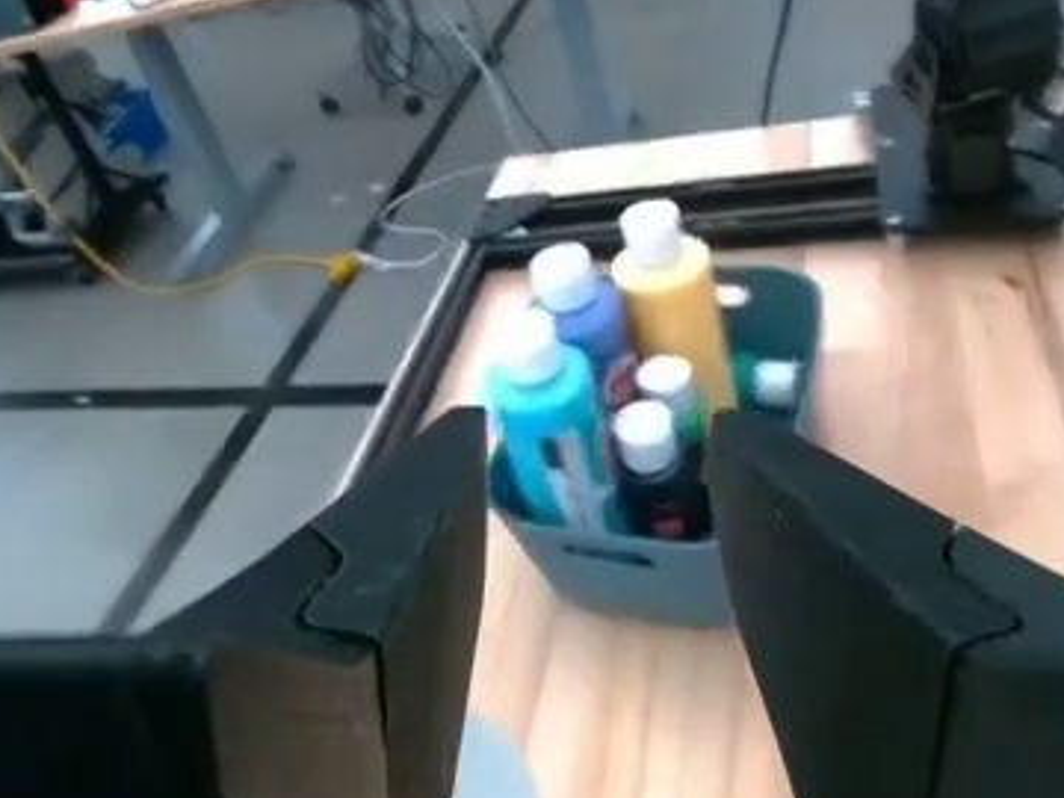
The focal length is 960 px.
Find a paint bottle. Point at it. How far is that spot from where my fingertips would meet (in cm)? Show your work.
Where the fingertips would meet: at (605, 459), depth ≈ 11.0 cm
Paint bottle: at (663, 264), depth ≈ 46.1 cm
Ahead = object depth - fingertip depth = 46.1 - 11.0 = 35.1 cm
Right of the fingertips ≈ 6.1 cm
Down from the fingertips ≈ -3.2 cm
Distance = √(ahead² + right² + down²) = √(35.1² + 6.1² + (-3.2)²) = 35.8 cm
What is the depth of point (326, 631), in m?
0.06
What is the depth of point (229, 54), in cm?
438.9
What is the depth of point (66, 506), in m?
2.08
